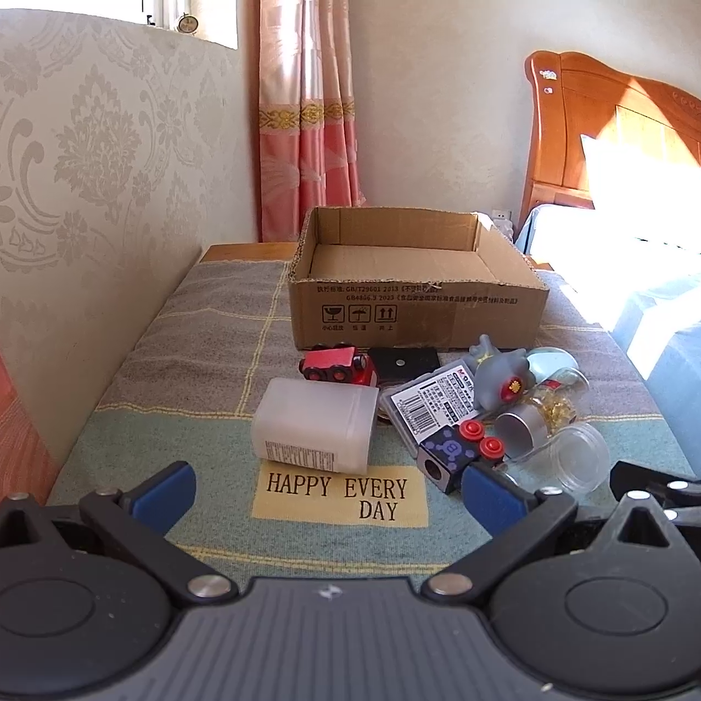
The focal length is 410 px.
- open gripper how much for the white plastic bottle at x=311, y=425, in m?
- 0.082 m
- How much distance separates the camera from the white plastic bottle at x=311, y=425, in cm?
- 27.5 cm
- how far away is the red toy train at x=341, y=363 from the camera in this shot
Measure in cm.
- 30.6 cm
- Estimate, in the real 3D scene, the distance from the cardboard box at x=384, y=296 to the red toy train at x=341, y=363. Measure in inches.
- 3.6 in
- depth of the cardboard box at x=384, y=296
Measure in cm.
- 36.2 cm
